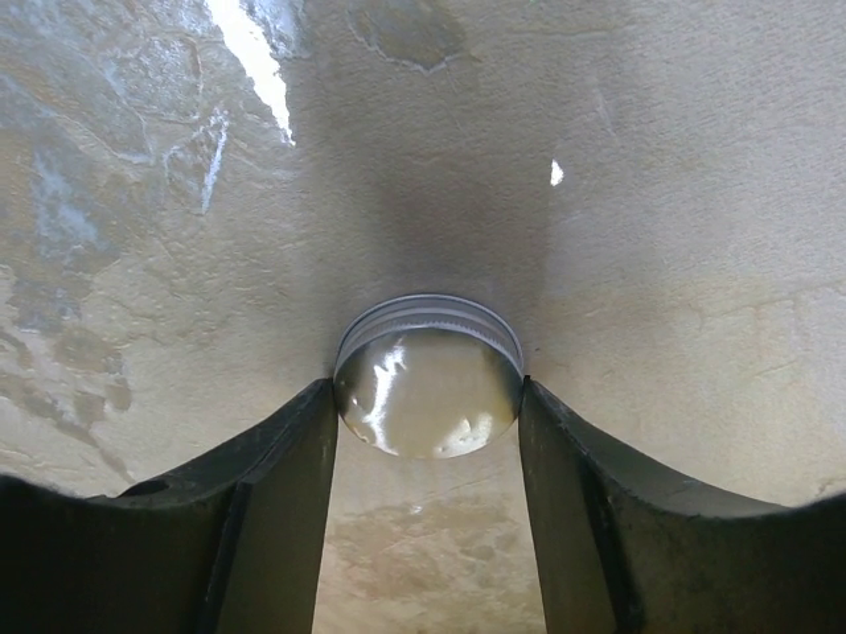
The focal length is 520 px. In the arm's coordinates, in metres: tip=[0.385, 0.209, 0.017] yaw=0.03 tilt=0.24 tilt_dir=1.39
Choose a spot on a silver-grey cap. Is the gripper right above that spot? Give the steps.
Silver-grey cap: pixel (428, 373)
Going straight down, the gripper lands at: (428, 387)
Gap right in the image ≈ 0.000 m
Gap up in the image ≈ 0.011 m
Image right, in the arm's axes = (cos(yaw), sin(yaw)) = (cos(0.03), sin(0.03)) = (1.000, 0.030)
Image up, in the arm's axes = (-sin(yaw), cos(yaw)) = (-0.030, 1.000)
Move = gap right · image right + gap up · image up = 0.000 · (1.000, 0.030) + 0.011 · (-0.030, 1.000) = (0.000, 0.011) m
New position = tip + move = (0.385, 0.209) + (0.000, 0.011) = (0.385, 0.220) m
Length of the move = √(0.000² + 0.011²) = 0.011 m
Lined up (within 0.02 m)? 0.011 < 0.02, so yes
